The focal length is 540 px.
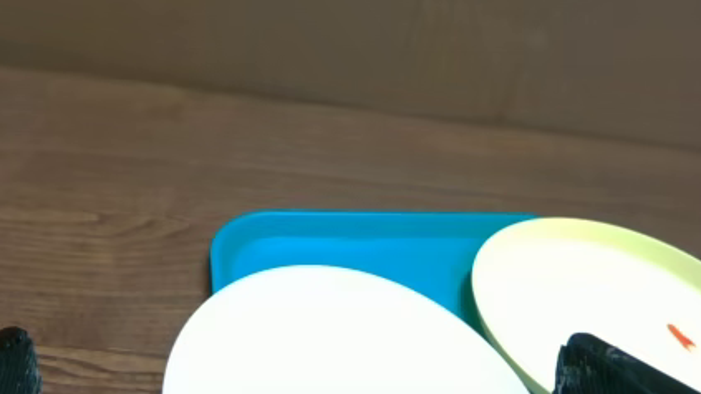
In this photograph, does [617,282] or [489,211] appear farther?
[489,211]

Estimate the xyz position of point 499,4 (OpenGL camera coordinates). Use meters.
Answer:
(0.157, 0.206, -0.579)

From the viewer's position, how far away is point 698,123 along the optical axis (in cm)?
70.0

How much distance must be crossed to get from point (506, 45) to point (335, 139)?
0.227 metres

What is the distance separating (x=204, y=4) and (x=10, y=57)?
8.99 inches

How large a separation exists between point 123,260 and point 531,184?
1.277 ft

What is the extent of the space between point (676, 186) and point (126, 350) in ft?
1.911

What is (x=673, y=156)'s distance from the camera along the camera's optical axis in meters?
0.689

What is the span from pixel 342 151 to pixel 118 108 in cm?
22.6

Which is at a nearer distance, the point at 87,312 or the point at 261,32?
the point at 87,312

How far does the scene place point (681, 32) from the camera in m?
0.626

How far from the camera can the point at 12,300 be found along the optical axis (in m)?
0.290

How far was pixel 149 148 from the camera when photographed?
45.9 centimetres

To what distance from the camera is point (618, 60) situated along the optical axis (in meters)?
0.638

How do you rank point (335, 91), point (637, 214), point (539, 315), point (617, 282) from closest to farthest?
point (539, 315) < point (617, 282) < point (637, 214) < point (335, 91)

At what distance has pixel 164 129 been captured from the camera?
49.3 centimetres

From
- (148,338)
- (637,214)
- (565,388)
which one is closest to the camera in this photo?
(565,388)

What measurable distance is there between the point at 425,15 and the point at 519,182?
201 millimetres

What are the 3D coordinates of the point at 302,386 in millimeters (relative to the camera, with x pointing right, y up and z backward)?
(-25, -95, -275)

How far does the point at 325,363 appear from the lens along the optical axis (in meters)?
0.289

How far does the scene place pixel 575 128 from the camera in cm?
68.4

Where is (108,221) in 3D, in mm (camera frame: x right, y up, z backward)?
(-171, -17, -366)

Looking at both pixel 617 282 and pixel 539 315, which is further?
pixel 617 282
